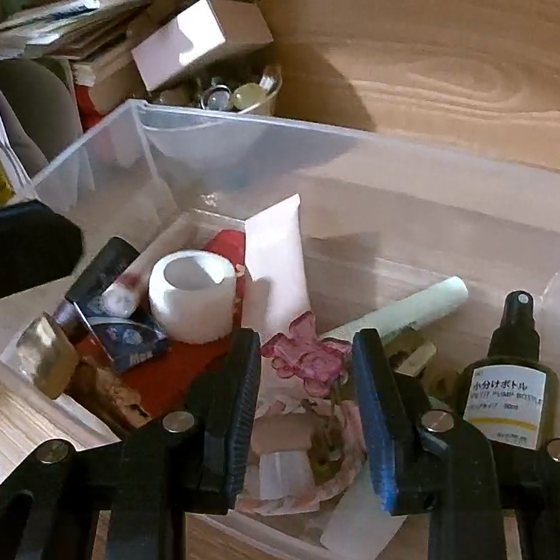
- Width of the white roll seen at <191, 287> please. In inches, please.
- 1.4 in wide.
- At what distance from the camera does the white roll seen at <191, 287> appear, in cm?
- About 18.0 cm from the camera.
